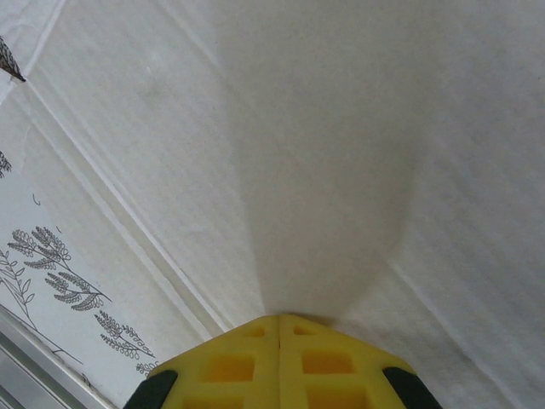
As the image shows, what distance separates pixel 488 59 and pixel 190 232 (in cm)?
8.5

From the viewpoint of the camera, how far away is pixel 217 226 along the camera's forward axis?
96 millimetres

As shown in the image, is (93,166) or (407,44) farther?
(93,166)

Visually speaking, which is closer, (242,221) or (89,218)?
(242,221)

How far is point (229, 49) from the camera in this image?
0.09 m

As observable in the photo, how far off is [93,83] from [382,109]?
3.43 inches

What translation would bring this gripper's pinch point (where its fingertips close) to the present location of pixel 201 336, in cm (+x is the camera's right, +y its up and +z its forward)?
(-2.5, -0.7, 1.3)

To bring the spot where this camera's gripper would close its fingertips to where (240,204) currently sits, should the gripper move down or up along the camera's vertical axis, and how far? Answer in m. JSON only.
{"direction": "up", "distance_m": 0.036}

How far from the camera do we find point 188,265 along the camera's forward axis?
0.337ft

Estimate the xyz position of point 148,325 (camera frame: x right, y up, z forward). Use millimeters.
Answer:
(-44, -42, 114)

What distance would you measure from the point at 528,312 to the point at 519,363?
1.3 cm

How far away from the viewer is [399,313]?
0.270ft

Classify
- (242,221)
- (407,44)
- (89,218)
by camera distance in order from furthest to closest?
(89,218) → (242,221) → (407,44)

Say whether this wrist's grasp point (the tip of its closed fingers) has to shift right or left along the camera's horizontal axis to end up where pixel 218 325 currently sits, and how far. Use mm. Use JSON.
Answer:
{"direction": "left", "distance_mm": 19}

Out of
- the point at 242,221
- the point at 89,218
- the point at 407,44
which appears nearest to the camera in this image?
the point at 407,44

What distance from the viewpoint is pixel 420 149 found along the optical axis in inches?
2.90

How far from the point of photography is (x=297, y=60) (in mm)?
79

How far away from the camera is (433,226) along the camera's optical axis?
7.6 cm

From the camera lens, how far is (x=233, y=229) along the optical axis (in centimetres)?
9.5

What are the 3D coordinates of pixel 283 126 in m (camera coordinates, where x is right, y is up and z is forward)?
(0.002, 0.020, 0.084)

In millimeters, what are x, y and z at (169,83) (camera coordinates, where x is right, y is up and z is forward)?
(-30, 34, 93)

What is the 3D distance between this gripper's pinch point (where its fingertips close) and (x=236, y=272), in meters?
0.02

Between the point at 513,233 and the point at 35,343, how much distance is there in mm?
175

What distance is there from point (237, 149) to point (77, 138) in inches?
2.33

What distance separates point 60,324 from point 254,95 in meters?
0.12

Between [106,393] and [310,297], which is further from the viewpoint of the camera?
[106,393]

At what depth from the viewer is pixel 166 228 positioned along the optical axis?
10.3cm
